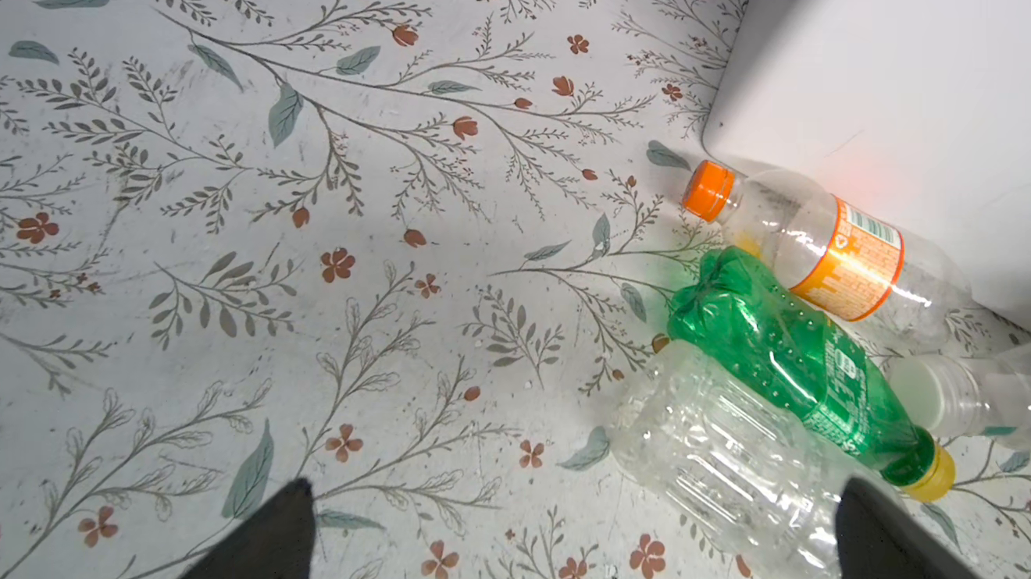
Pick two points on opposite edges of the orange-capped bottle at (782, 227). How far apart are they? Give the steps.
Real size ≈ 15.2 cm
Edge pixels: (691, 180), (947, 313)
Apparent size = √((947 - 691)² + (313 - 180)²) = 288 px
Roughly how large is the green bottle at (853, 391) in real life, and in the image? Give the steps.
Real size ≈ 15.2 cm
Edge pixels: (694, 285), (949, 455)
Apparent size = √((949 - 694)² + (455 - 285)²) = 306 px
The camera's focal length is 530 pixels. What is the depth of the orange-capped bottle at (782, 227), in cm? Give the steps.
Distance = focal length × real size / apparent size = 530 × 15.2 / 288 = 28.0 cm
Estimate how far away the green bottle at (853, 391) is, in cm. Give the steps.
Distance = focal length × real size / apparent size = 530 × 15.2 / 306 = 26.3 cm
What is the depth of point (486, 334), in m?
0.267
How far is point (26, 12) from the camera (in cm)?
28.0
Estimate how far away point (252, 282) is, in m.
0.250
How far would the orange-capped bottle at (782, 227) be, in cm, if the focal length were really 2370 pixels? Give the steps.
Distance = focal length × real size / apparent size = 2370 × 15.2 / 288 = 125.1 cm
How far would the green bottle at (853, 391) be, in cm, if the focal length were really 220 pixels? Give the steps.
Distance = focal length × real size / apparent size = 220 × 15.2 / 306 = 10.9 cm
